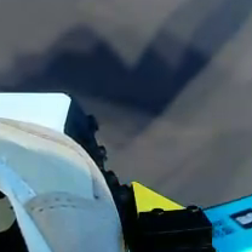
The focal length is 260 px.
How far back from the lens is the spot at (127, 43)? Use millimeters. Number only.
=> 363
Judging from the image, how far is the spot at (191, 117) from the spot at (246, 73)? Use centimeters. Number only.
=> 13.6
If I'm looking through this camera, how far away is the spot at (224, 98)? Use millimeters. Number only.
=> 416
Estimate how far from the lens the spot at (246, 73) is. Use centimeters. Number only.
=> 42.0
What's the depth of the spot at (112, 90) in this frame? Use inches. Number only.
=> 14.6
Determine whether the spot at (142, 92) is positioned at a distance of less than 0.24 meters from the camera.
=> no
